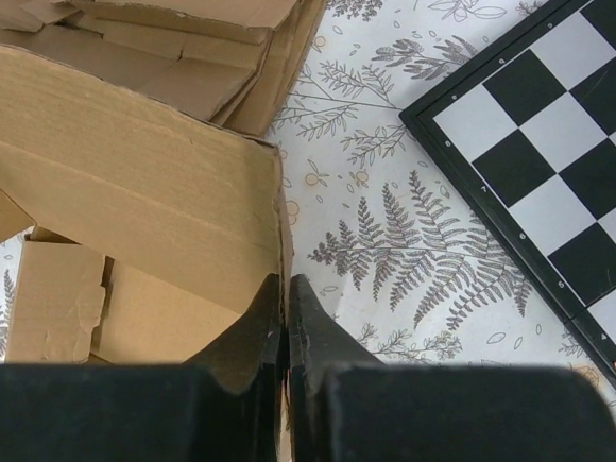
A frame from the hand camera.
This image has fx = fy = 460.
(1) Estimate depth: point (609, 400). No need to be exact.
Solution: 11 in
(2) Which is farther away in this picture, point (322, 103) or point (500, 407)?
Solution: point (322, 103)
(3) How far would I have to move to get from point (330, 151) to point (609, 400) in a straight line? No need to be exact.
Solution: 9 in
